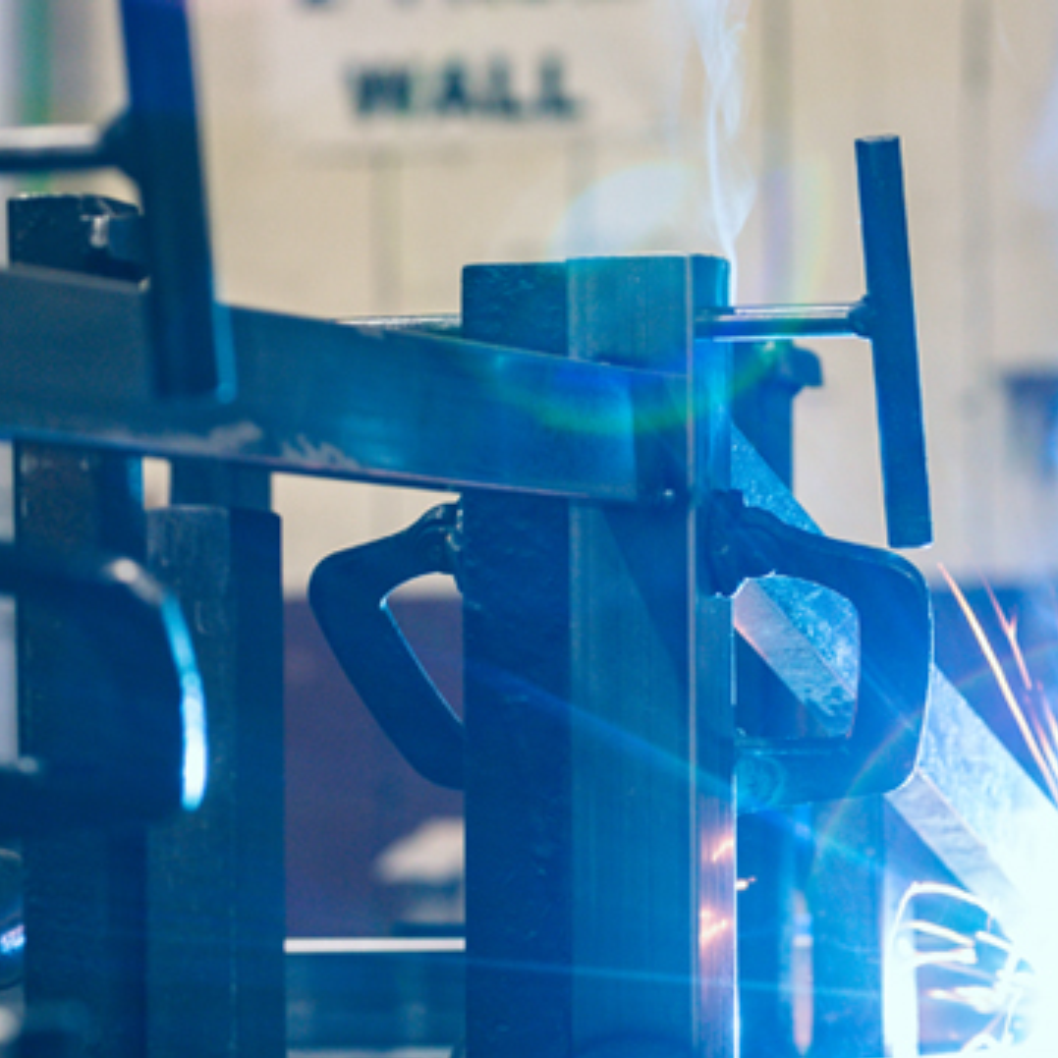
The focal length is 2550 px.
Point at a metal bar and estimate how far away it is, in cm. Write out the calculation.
Pixel: (705, 322)
Endpoints: (346, 322), (870, 322)
Apparent size = 870 - 346 = 524 px
True size ≈ 20.2 cm
Distance from the camera = focal length × true size / apparent size = 2550 × 20.2 / 524 = 98.3 cm
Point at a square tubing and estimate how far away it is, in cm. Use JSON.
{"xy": [602, 711], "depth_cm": 99.4}
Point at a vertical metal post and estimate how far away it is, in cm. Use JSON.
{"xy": [45, 720], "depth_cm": 90.5}
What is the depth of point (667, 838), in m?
0.986
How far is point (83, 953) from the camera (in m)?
0.915
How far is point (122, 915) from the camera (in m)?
0.914
